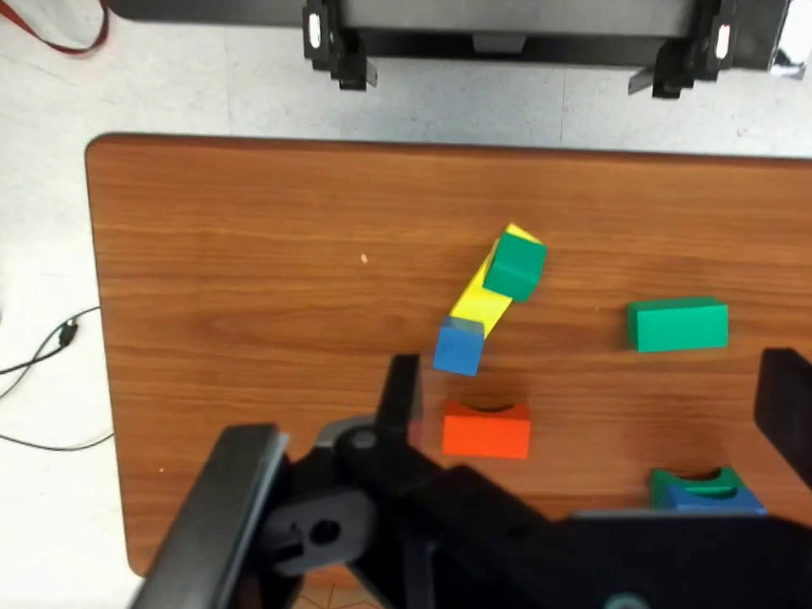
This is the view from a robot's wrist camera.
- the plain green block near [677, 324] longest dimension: 6.4 centimeters.
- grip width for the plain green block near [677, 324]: 3.4 centimeters.
